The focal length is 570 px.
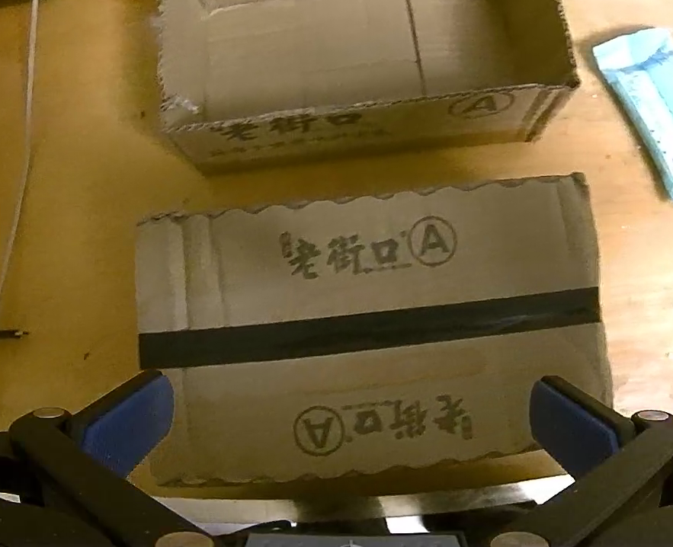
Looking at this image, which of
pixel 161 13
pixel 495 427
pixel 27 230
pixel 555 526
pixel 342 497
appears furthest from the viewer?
pixel 27 230

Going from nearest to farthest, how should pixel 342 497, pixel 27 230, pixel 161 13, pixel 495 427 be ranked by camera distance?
pixel 495 427
pixel 161 13
pixel 342 497
pixel 27 230

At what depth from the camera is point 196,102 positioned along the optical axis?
1.119ft

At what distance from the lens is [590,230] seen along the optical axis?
0.256 m

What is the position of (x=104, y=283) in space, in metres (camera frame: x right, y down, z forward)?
(-0.152, 0.007, 0.350)

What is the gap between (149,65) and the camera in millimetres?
370

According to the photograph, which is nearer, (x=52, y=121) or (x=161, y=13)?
(x=161, y=13)

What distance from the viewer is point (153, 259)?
263mm

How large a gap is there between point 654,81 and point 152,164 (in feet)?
1.160

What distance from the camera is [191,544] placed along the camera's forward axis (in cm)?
6.2

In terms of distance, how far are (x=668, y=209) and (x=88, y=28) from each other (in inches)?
17.62

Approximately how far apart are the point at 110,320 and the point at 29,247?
0.084 metres

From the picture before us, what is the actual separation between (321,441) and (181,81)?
221 mm

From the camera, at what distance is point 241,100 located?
358 millimetres

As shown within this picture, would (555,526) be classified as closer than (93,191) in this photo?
Yes

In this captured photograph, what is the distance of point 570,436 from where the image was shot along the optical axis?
4.50 inches

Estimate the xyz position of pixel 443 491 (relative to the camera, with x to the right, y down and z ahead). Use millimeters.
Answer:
(64, 132, 321)

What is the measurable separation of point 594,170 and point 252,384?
0.259 m

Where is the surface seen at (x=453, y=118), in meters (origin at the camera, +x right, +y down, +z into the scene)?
(0.065, -0.086, 0.304)

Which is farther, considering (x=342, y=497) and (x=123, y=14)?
(x=123, y=14)

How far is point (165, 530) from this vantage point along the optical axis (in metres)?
0.065

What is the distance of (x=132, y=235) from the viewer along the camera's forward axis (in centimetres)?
35.3

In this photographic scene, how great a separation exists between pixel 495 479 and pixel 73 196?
0.332 metres
